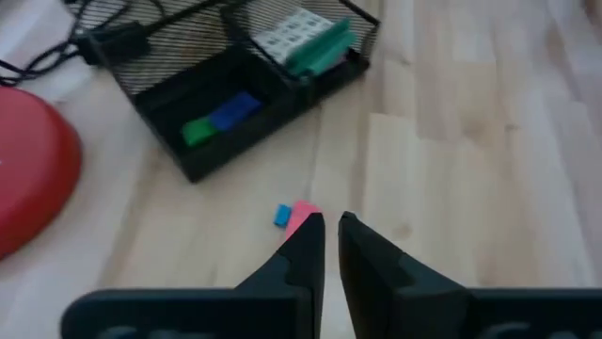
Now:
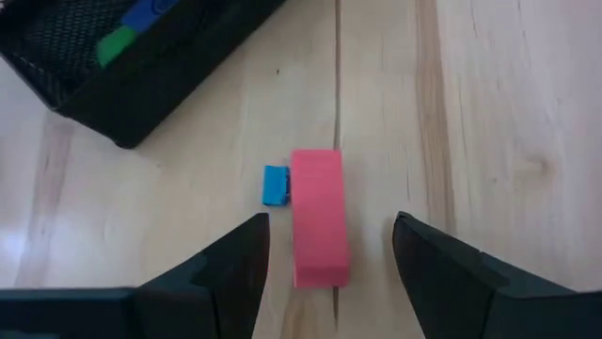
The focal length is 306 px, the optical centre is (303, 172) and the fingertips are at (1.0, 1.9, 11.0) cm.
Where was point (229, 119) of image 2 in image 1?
[252, 177]
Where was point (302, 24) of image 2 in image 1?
[297, 136]
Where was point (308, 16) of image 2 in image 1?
[301, 132]
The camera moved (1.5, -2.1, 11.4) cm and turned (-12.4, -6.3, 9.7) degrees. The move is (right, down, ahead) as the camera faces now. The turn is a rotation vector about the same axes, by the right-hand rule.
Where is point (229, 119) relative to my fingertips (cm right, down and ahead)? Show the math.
Same point in image 1: (252, 177)
Lens distortion: small
With the camera's turn undone = (252, 177) rotated by (12.4, 6.3, -9.7) degrees = (281, 116)
Disparity in x = 281 - 229 = 52 px
Pixels from centre = 281 - 303 = -22 px
Depth = (focal length · move right - pixels from centre · move ahead) / disparity = (306 · 1.5 - (-22) · 11.4) / 52 = (459 - (-250.8)) / 52 = 709.8 / 52 = 13.6 cm
Right of the camera = (x - centre x) · depth / focal length = (229 - 303) · 13.6 / 306 = -3.3 cm
Down from the camera = (y - centre y) · depth / focal length = (119 - 172) · 13.6 / 306 = -2.4 cm
From the fingertips = (right, down, depth) - fingertips = (-3.3, -2.4, 13.6) - (1.0, 1.9, 11.0) = (-4.3, -4.3, 2.6) cm
Is that point where the fingertips would close? no
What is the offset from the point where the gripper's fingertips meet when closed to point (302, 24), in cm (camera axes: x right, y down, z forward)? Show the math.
Same point in image 1: (297, 136)
Lens distortion: small
With the camera's turn undone = (297, 136) rotated by (12.4, 6.3, -9.7) degrees = (319, 65)
Disparity in y = 65 - 24 = 41 px
Pixels from centre = 65 - 172 = -107 px
Depth = (focal length · move down - pixels from centre · move ahead) / disparity = (306 · (-2.1) - (-107) · 11.4) / 41 = (-642.6 - (-1219.8)) / 41 = 577.2 / 41 = 14.1 cm
Right of the camera = (x - centre x) · depth / focal length = (302 - 303) · 14.1 / 306 = 0.0 cm
Down from the camera = (y - centre y) · depth / focal length = (24 - 172) · 14.1 / 306 = -6.8 cm
From the fingertips = (right, down, depth) - fingertips = (0.0, -6.8, 14.1) - (1.0, 1.9, 11.0) = (-1.0, -8.7, 3.1) cm
Is that point where the fingertips would close? no
